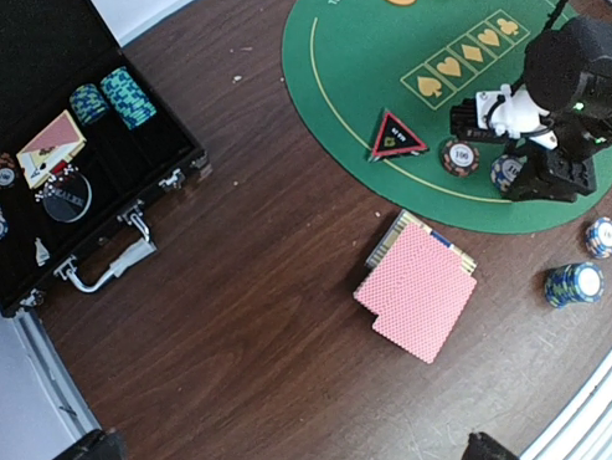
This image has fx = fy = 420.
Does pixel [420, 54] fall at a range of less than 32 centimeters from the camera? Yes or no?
No.

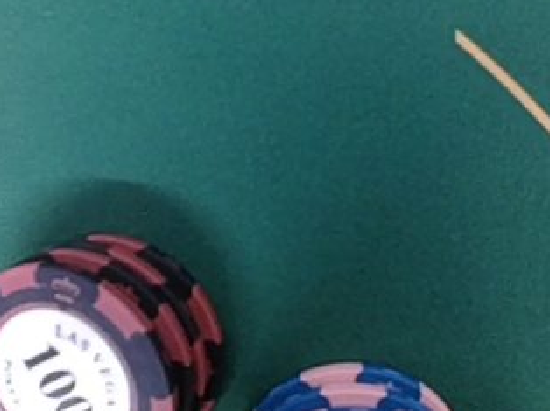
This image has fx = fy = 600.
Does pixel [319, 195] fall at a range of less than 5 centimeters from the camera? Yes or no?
No.

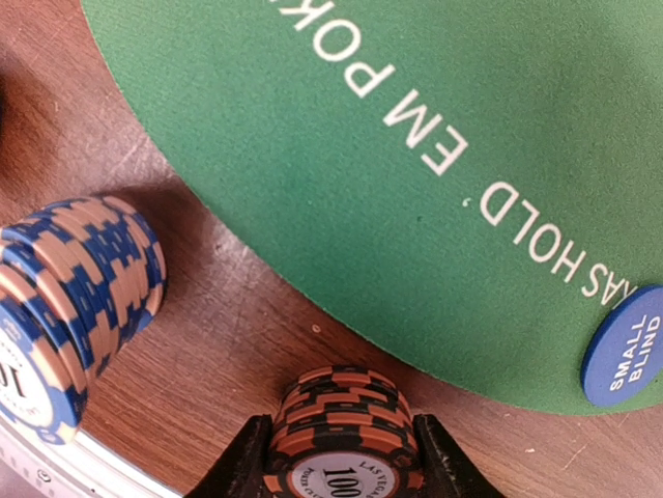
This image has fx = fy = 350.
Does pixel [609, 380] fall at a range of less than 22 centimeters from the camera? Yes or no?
Yes.

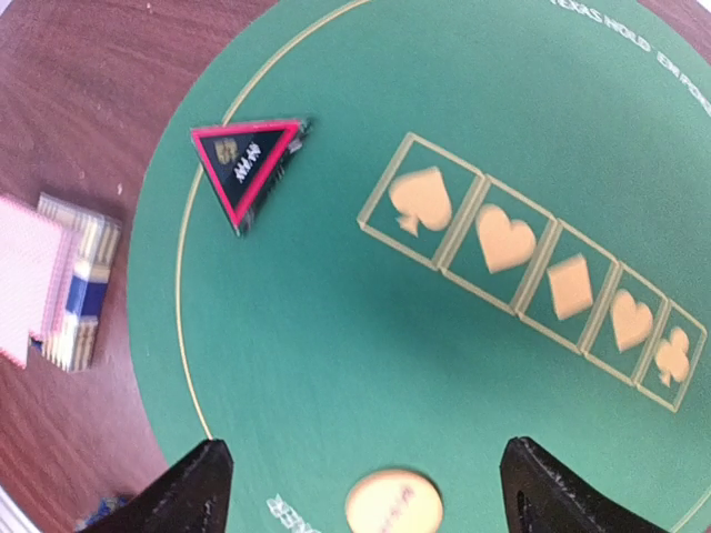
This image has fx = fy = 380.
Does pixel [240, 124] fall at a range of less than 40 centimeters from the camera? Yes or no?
Yes.

